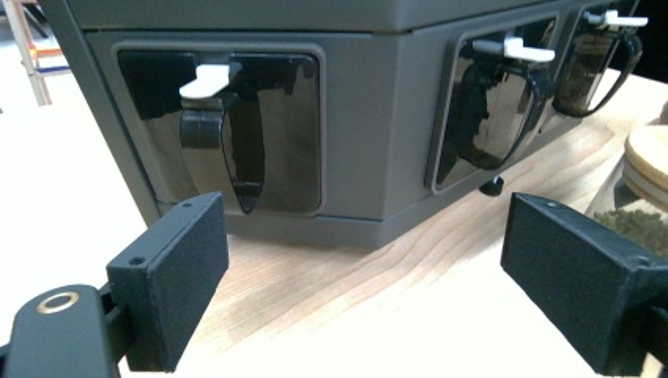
How far is point 462,221 from me, looking through this camera?
Approx. 212 millimetres.
How far is point 393,259 from me, looking through this camera?
Approx. 187 millimetres.
How far is point 399,112 from me, looking through this camera?
Approx. 130 millimetres.
How far is point 519,117 from me, looking through this camera?
Approx. 152 millimetres.
How far is point 285,87 from me, looking through this camera?
Approx. 121 millimetres.
How far is point 629,30 from me, looking through this camera?
Approx. 187 millimetres.
